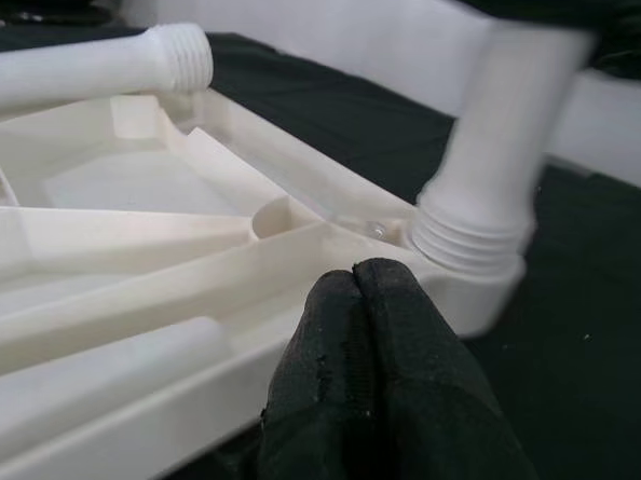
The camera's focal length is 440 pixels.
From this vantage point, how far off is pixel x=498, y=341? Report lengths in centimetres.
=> Approx. 22.5 centimetres.
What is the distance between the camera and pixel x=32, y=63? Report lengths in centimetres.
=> Approx. 29.7 centimetres.
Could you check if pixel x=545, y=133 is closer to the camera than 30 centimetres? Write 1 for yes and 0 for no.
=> 1
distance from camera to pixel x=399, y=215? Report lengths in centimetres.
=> Approx. 23.9 centimetres.
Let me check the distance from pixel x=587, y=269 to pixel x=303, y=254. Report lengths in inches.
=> Approx. 8.1 inches.
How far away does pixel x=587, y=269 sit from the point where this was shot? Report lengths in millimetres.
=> Approx. 295 millimetres.
